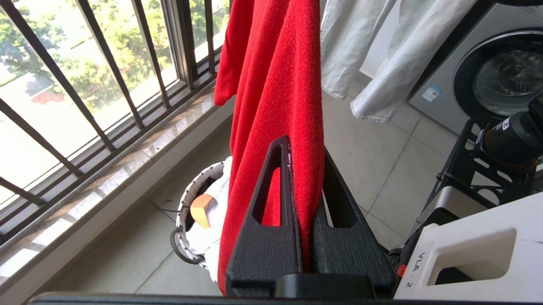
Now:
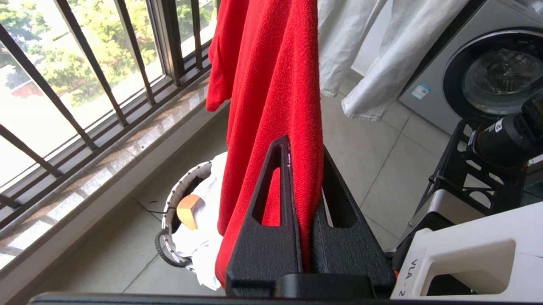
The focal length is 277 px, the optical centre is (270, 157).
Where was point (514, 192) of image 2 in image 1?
[523, 190]
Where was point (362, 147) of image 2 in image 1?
[372, 149]
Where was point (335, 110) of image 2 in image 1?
[344, 113]
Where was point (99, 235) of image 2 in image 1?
[115, 233]
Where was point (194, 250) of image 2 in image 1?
[207, 247]
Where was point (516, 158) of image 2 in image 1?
[524, 155]
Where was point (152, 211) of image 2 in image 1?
[167, 209]
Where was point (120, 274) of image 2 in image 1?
[135, 272]
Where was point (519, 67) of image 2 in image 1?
[532, 68]
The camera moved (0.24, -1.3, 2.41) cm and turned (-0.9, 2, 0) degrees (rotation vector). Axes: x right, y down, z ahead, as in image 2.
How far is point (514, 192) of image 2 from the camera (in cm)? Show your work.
Same point in image 1: (523, 190)
Lens distortion: too large to triangulate
Depth by eye ≈ 54.7 cm
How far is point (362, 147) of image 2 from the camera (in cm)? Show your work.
Same point in image 1: (372, 149)
Lens distortion: small
Without the rotation = (372, 149) rotated by (0.9, -2, 0) degrees = (361, 145)
Disparity in y = 145 - 147 = -2 px, too small to triangulate
Depth by eye ≈ 160.8 cm
